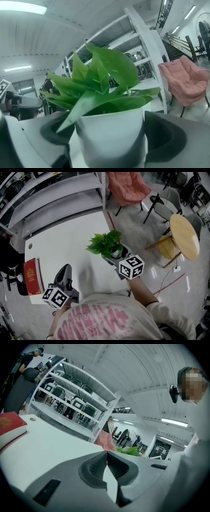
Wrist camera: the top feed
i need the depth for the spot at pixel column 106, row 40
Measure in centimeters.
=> 151.0
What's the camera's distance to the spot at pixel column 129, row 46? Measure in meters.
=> 1.272
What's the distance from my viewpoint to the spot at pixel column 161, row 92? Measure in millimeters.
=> 847
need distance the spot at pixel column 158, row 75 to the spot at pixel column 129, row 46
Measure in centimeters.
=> 85.4
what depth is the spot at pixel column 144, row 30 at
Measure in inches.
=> 41.0
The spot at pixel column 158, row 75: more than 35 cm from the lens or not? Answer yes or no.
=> Yes.
